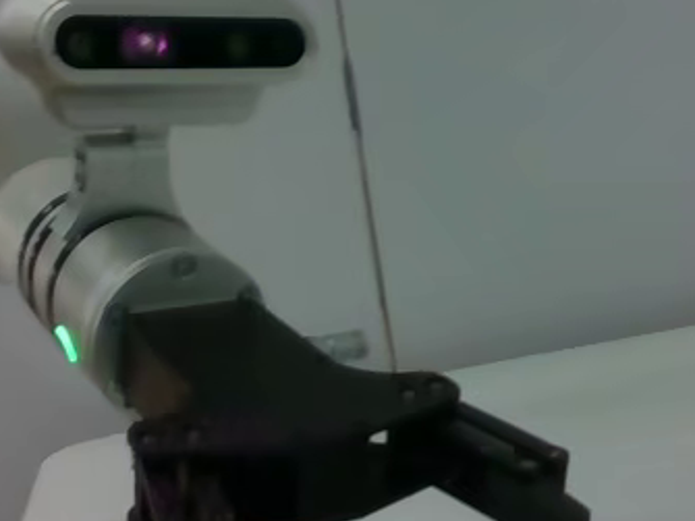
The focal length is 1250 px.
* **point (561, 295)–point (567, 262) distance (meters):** 0.023
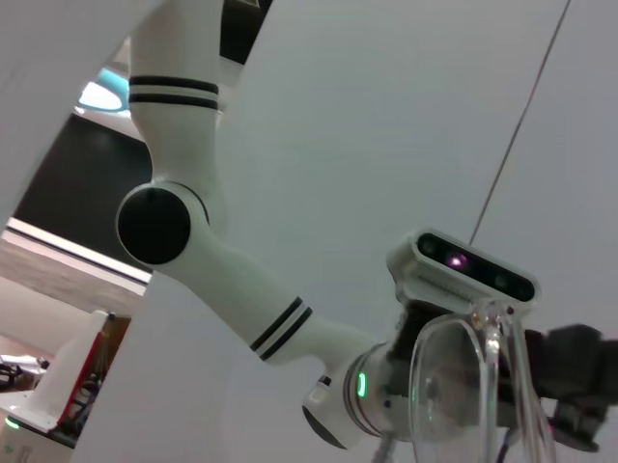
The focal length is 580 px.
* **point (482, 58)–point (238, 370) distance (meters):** 0.532
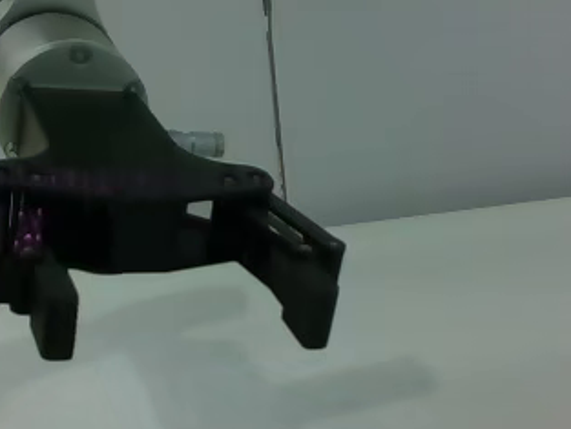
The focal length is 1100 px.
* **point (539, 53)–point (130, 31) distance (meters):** 0.293
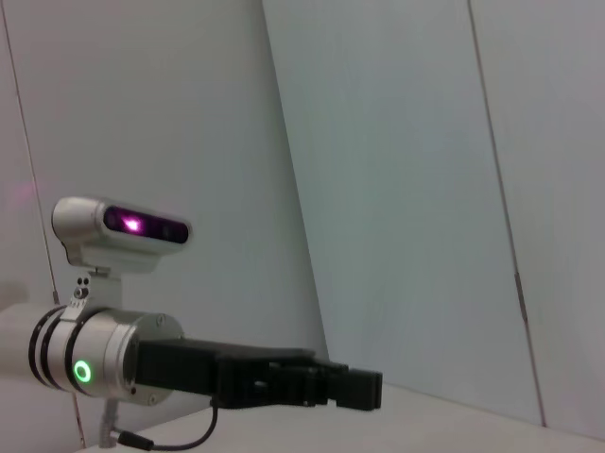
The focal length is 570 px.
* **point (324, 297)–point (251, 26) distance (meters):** 0.437
